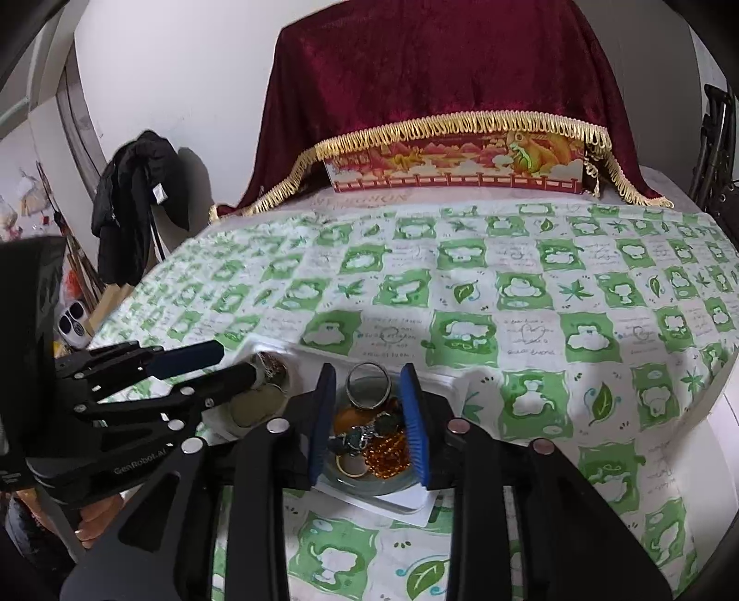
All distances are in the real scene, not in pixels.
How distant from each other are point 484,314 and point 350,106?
1.079 feet

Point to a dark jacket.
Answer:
(134, 204)

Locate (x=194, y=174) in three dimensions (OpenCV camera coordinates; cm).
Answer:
(-63.3, -47.2, 82.8)

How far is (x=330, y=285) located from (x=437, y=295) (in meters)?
0.098

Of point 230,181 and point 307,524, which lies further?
point 230,181

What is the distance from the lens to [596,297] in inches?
6.52

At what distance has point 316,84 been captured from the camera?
1.042 feet

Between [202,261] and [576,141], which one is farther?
[202,261]

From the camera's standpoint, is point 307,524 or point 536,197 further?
point 536,197

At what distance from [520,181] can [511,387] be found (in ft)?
1.016

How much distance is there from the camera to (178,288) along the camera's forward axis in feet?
1.120

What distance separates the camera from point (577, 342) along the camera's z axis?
147 millimetres

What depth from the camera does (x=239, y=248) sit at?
376 millimetres

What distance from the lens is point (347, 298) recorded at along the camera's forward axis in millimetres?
232

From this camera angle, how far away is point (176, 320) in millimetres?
283

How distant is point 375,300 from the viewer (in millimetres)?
220

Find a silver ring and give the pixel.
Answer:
(368, 386)

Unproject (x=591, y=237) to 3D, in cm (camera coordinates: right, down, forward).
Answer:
(22.3, -6.4, 21.2)
